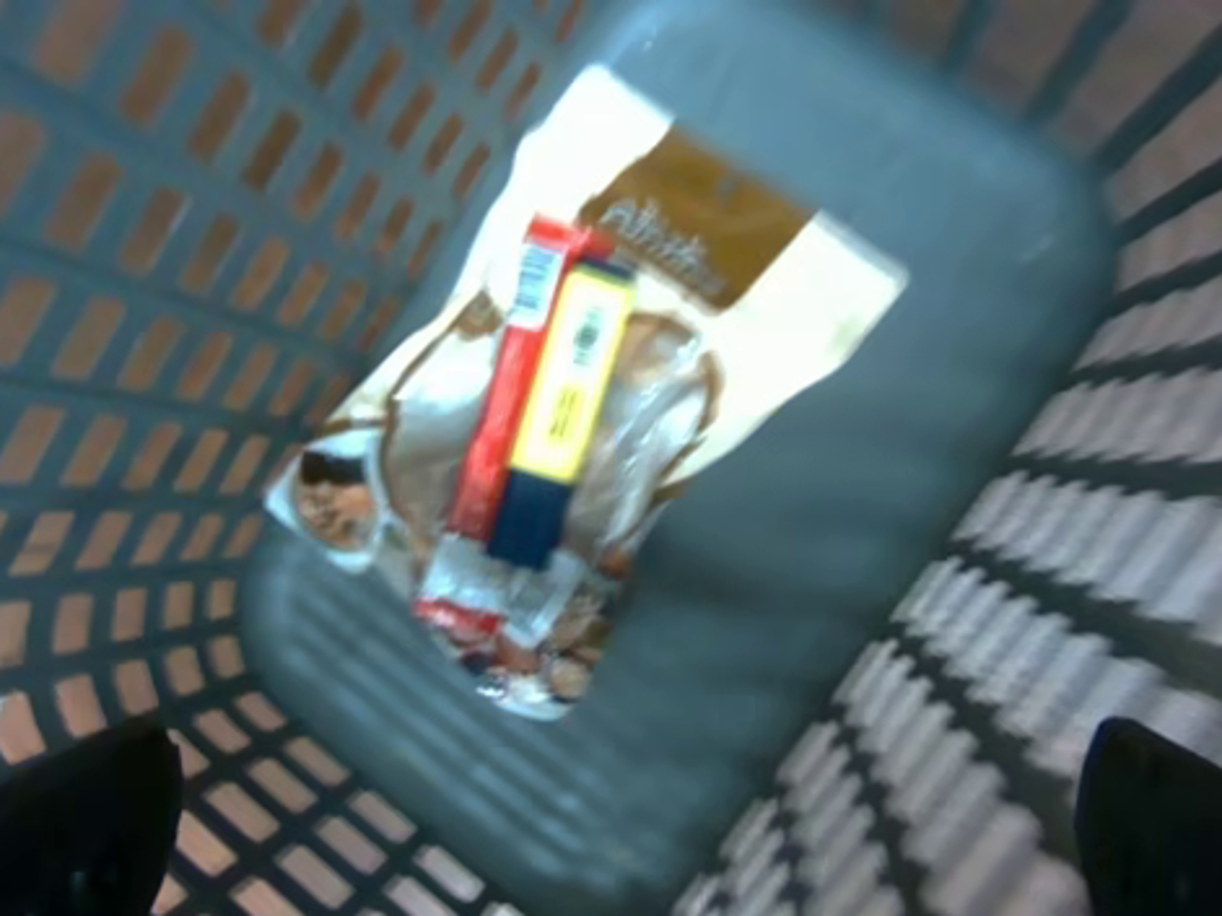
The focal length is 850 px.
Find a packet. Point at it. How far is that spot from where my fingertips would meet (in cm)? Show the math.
Where the fingertips would meet: at (609, 767), depth ≈ 9.5 cm
Packet: at (761, 289), depth ≈ 31.7 cm
Forward = object depth − fingertip depth = 31.7 − 9.5 = 22.2 cm
Right of the fingertips ≈ 5.5 cm
Down from the fingertips ≈ -10.1 cm
Distance = √(forward² + right² + down²) = √(22.2² + 5.5² + (-10.1)²) = 25.0 cm
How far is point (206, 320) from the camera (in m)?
0.26
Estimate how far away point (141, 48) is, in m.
0.20
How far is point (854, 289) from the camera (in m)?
0.32
